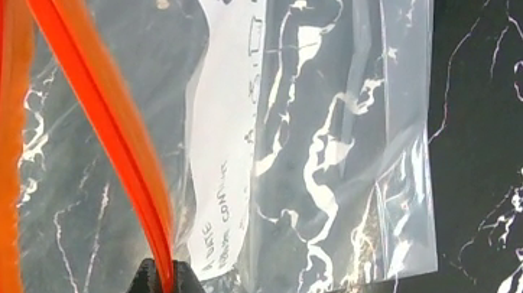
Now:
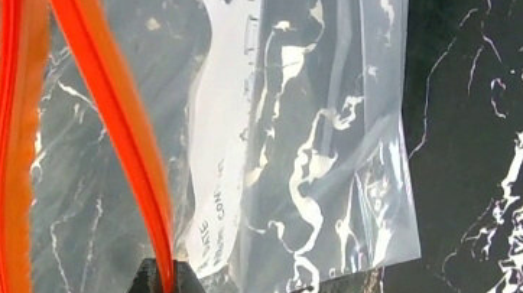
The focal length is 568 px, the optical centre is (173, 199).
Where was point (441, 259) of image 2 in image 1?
[457, 248]
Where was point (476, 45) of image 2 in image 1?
[500, 26]
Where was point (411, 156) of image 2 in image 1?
[429, 142]
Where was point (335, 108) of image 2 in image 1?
[353, 92]
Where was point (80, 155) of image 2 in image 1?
[85, 141]
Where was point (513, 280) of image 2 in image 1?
out of view
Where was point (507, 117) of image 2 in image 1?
out of view
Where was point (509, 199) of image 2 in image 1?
out of view
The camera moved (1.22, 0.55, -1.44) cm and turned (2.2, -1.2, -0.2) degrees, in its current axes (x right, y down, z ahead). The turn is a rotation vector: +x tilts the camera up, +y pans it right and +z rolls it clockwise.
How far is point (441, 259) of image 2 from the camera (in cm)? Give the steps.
Same point in image 1: (457, 248)
Lens distortion: small
With the camera's turn undone = (457, 248) rotated by (-2.2, 1.2, 0.2) degrees = (473, 272)
Disparity in x = 473 - 441 = 32 px
Pixels from centre = 473 - 173 = 300 px
Depth = (focal length × move right - pixels from centre × move ahead) / disparity = (568 × 1.22 - 300 × (-1.44)) / 32 = (692.96 - (-432)) / 32 = 1124.96 / 32 = 35.2 cm
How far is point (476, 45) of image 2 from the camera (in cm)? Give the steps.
Same point in image 1: (500, 26)
Lens distortion: small
With the camera's turn undone = (500, 26) rotated by (-2.2, 1.2, 0.2) degrees = (513, 49)
Disparity in x = 513 - 476 = 37 px
Pixels from centre = 513 - 173 = 340 px
Depth = (focal length × move right - pixels from centre × move ahead) / disparity = (568 × 1.22 - 340 × (-1.44)) / 37 = (692.96 - (-489.6)) / 37 = 1182.56 / 37 = 32.0 cm
